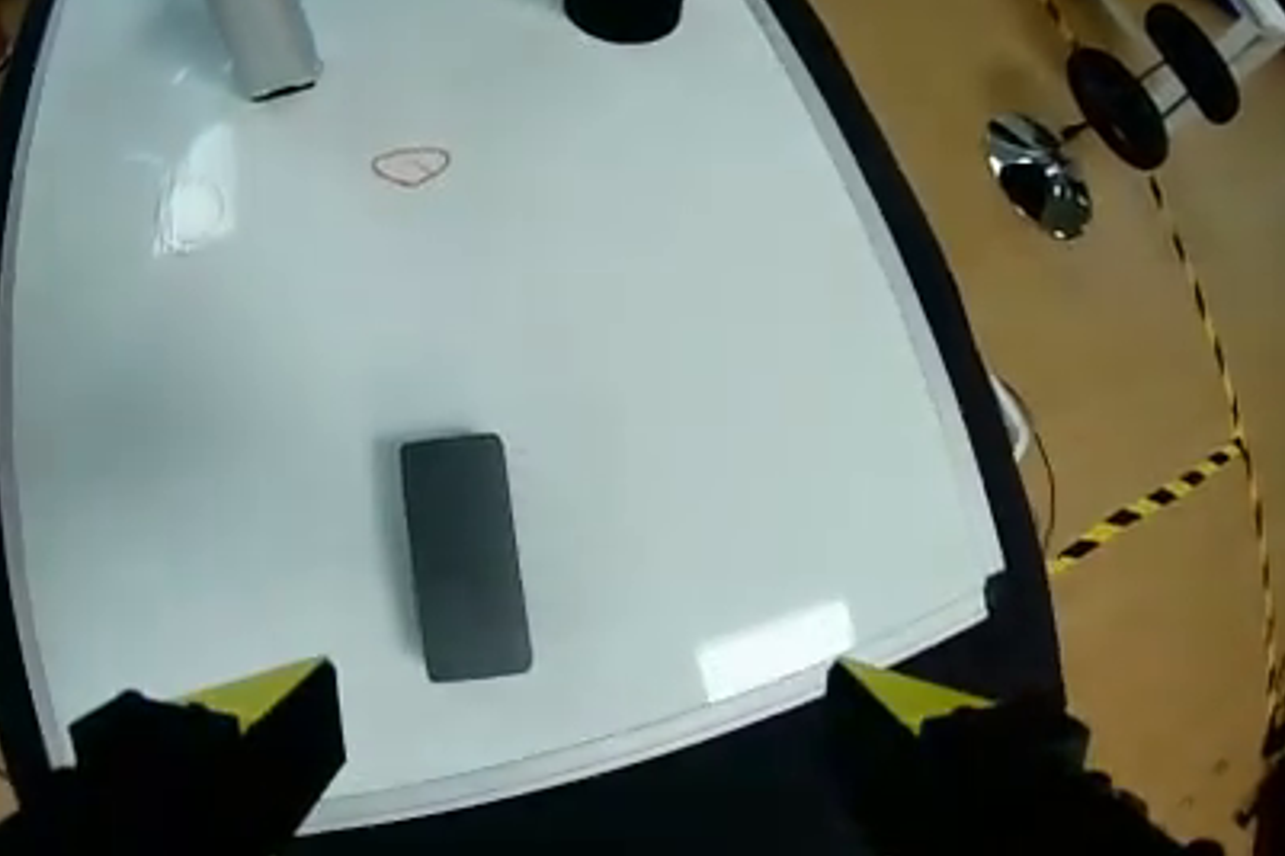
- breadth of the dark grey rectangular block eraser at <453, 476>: 5 cm.
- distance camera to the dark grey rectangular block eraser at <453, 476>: 30 cm.
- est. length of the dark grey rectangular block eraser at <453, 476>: 11 cm.
